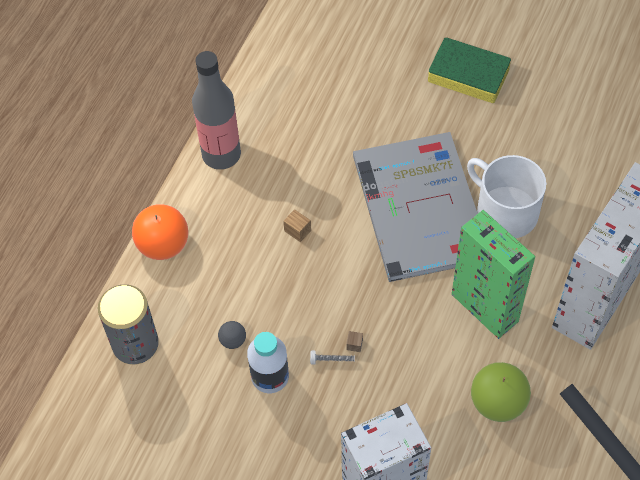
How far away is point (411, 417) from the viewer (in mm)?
1562

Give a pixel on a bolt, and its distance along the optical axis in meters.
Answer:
(329, 357), 1.770 meters

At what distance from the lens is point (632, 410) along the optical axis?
5.695 feet

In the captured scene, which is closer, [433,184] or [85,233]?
[433,184]

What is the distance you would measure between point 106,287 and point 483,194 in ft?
1.829

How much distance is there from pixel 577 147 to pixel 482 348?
14.68 inches

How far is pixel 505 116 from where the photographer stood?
1980 millimetres

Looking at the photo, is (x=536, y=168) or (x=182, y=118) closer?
(x=536, y=168)

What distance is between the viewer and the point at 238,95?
79.19 inches

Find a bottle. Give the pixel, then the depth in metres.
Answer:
(268,363), 1.689 metres

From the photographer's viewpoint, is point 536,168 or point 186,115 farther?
point 186,115

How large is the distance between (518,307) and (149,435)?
531mm

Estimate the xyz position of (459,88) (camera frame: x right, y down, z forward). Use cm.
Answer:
(21.7, -23.6, 199.4)

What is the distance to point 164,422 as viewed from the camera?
1.742m

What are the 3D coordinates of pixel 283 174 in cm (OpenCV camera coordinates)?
(-5.5, -9.9, 193.7)

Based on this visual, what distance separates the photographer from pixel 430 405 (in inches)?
68.74

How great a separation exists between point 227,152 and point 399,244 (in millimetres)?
292

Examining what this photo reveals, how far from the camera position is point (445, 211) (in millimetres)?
1881

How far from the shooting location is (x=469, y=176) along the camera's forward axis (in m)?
1.928
